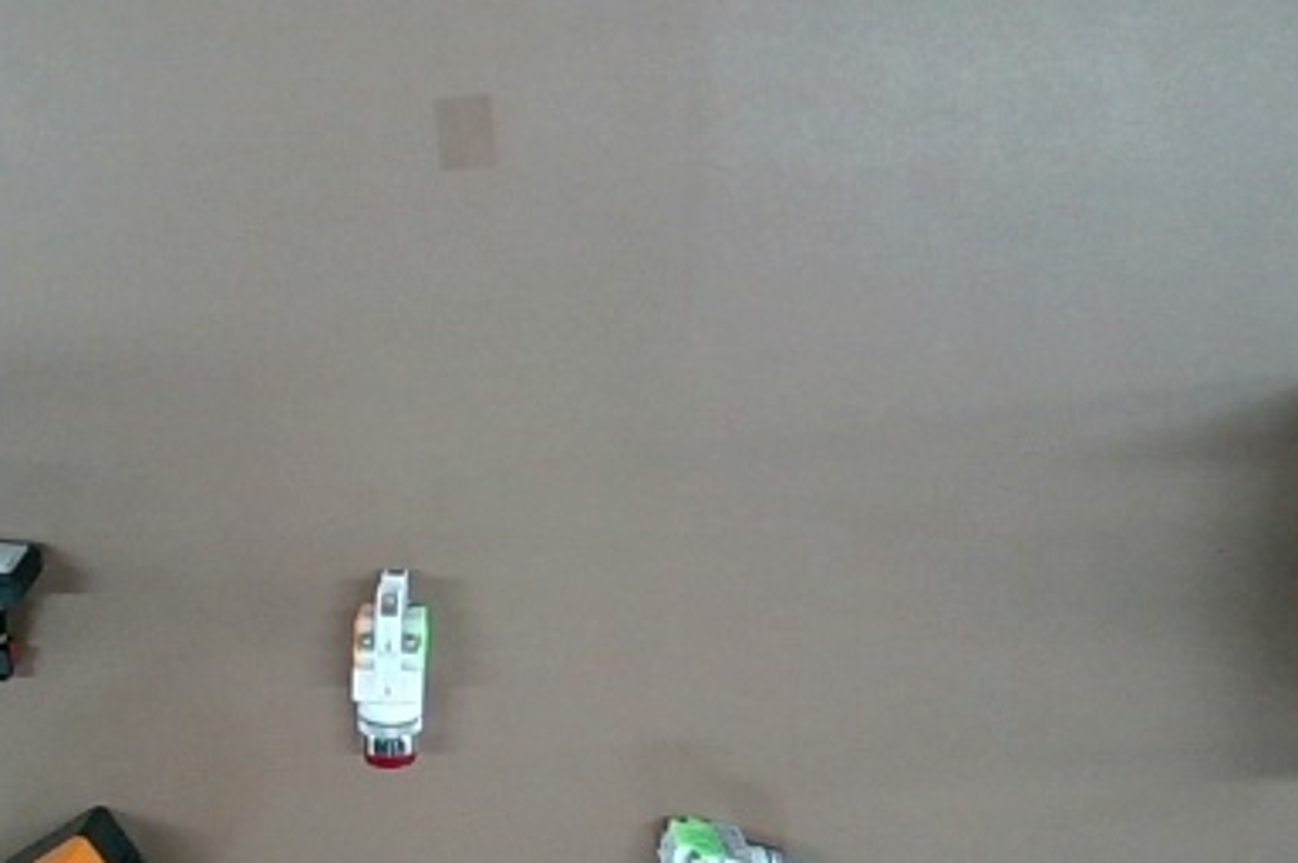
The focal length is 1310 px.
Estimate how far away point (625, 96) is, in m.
0.538
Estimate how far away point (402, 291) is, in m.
0.554
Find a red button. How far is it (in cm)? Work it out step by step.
Pixel: (389, 672)
Edges: (391, 571), (391, 766)
Size in pixels = 766 - 571 = 195 px
Real size ≈ 8.4 cm
Distance from the camera = focal length × real size / size in pixels = 1310 × 8.4 / 195 = 56.4 cm
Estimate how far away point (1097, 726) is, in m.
0.593
